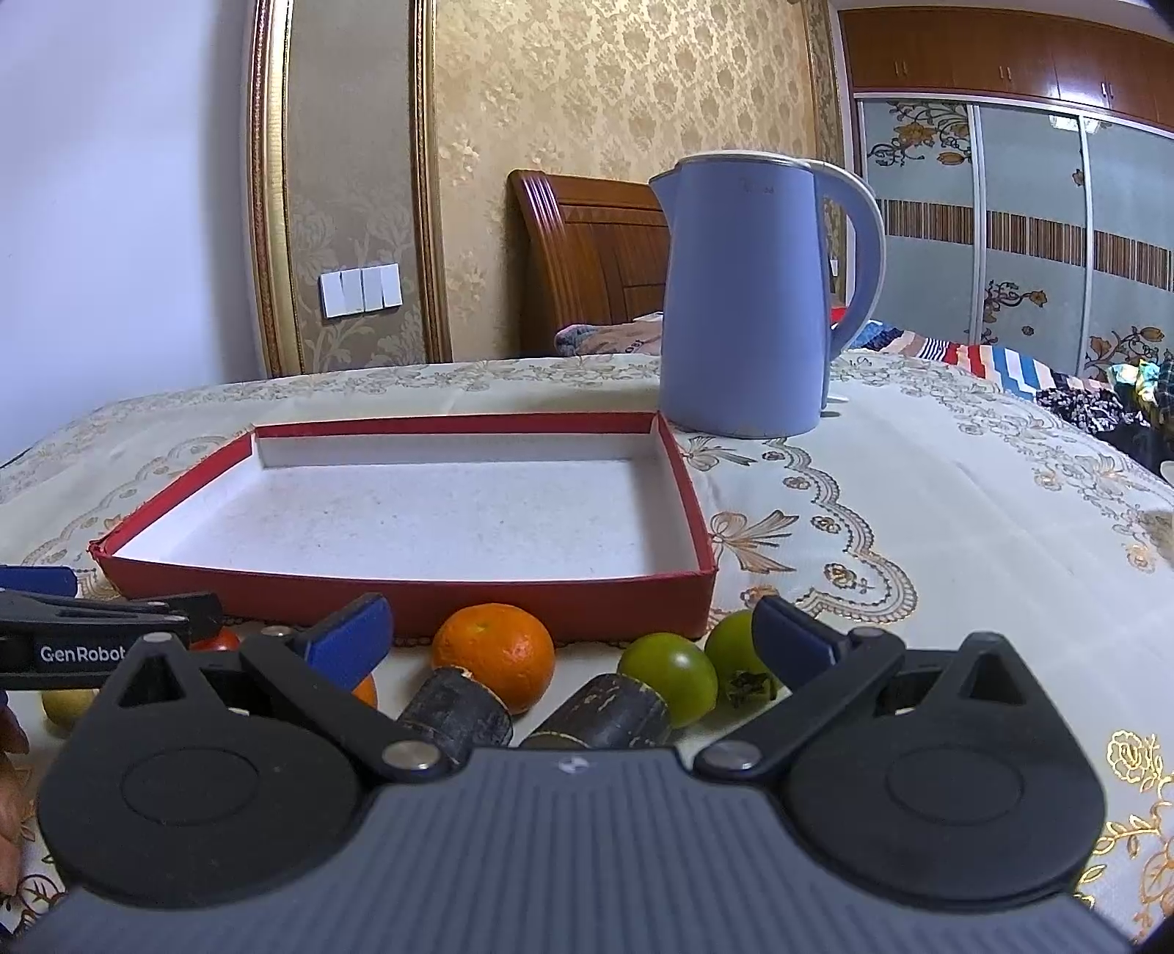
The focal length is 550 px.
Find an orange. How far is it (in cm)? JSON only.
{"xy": [495, 641], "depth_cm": 17.8}
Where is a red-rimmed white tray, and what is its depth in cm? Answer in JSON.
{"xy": [569, 518], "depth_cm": 30.6}
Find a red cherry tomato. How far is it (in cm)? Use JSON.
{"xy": [226, 634], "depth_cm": 18.9}
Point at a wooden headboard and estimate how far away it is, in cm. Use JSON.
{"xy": [596, 256], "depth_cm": 135.1}
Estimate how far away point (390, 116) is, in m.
0.93
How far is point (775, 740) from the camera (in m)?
0.06
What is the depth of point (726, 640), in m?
0.17
